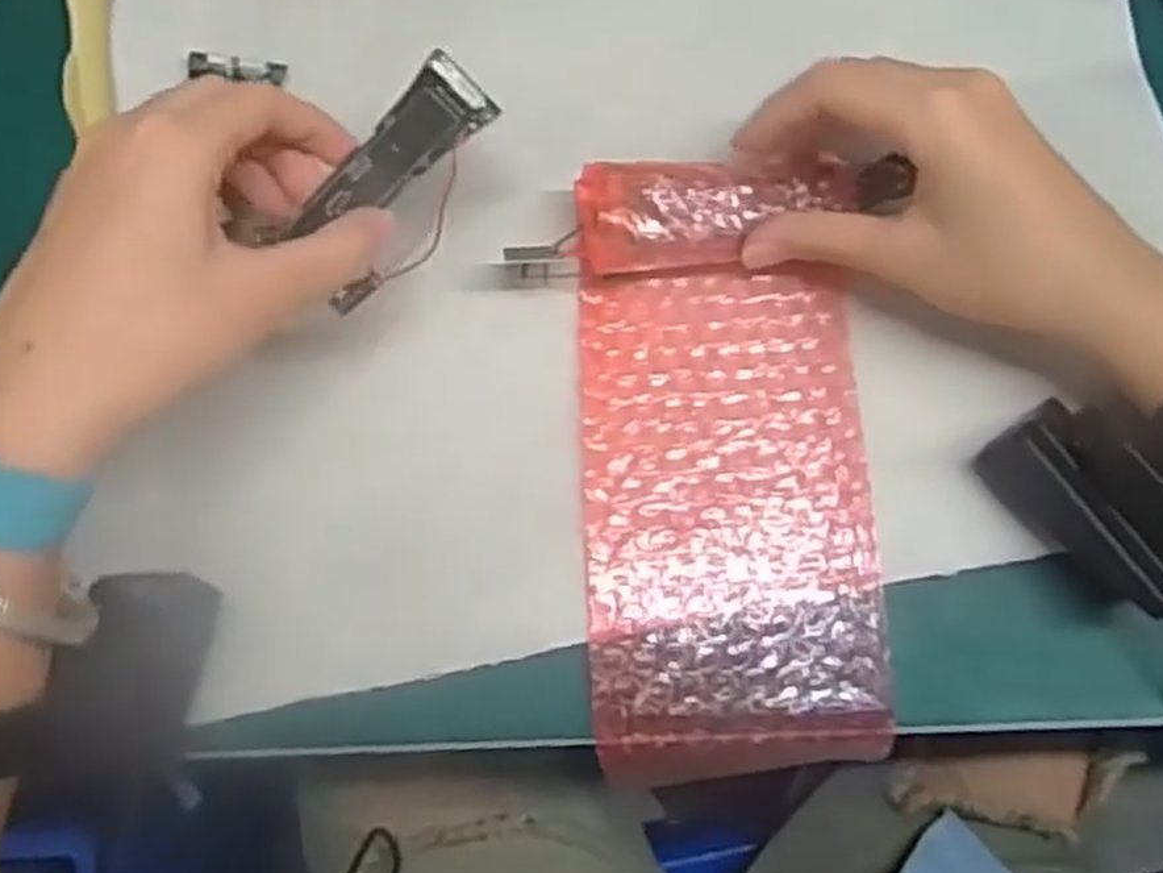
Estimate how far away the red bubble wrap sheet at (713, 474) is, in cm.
35.0
